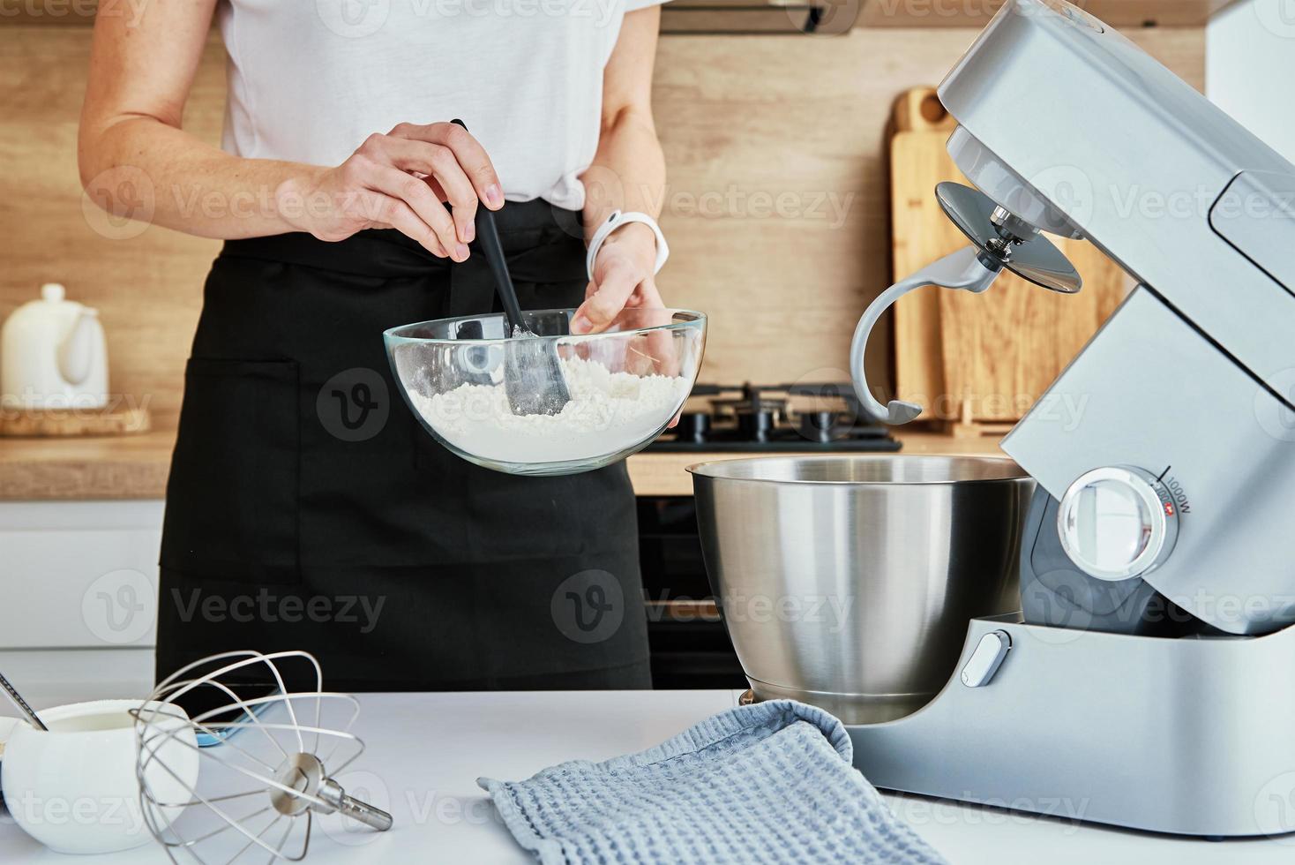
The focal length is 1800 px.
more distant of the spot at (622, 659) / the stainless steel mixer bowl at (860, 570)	spot at (622, 659)
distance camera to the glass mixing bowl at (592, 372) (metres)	1.30
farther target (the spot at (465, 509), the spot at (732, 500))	spot at (465, 509)
